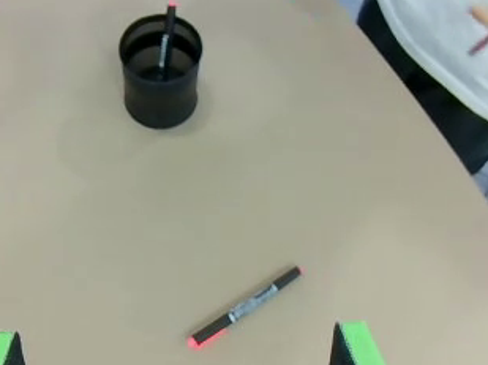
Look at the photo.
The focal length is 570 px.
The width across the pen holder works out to 7.3 centimeters.
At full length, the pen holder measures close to 12.2 centimeters.
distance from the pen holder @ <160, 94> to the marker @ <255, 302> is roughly 22.4 centimeters
